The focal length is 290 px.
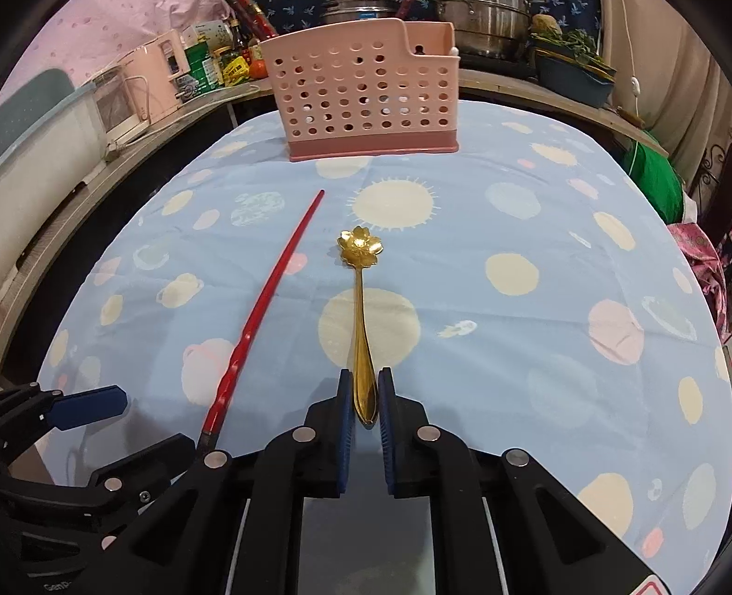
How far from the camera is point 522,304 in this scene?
14.6 cm

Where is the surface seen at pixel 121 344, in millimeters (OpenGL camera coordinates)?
(-191, -34, -162)

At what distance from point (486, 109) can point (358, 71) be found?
28.4 cm

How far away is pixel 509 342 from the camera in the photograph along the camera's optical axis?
13.4 cm

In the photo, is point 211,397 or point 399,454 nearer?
point 399,454

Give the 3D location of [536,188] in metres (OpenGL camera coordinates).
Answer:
(0.154, 0.100, -0.213)

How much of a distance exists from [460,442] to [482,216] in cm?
16.8

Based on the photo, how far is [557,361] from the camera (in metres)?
0.123

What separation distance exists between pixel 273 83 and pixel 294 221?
6.24 inches

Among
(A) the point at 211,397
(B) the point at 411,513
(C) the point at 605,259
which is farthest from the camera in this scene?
(C) the point at 605,259

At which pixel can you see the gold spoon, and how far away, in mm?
(359, 293), 162 mm

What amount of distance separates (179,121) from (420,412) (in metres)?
0.577

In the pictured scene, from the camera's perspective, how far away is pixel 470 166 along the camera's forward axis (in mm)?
240

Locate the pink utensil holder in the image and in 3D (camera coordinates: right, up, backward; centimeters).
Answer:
(365,84), at (-0.1, 20.0, -21.6)

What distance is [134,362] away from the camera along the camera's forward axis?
0.151 m

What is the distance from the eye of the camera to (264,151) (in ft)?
1.065

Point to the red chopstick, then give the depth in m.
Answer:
(266, 297), 0.168 m

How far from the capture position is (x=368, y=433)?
0.383 ft

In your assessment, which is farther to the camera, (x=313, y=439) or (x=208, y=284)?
(x=208, y=284)

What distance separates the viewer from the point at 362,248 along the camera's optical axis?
0.176 meters
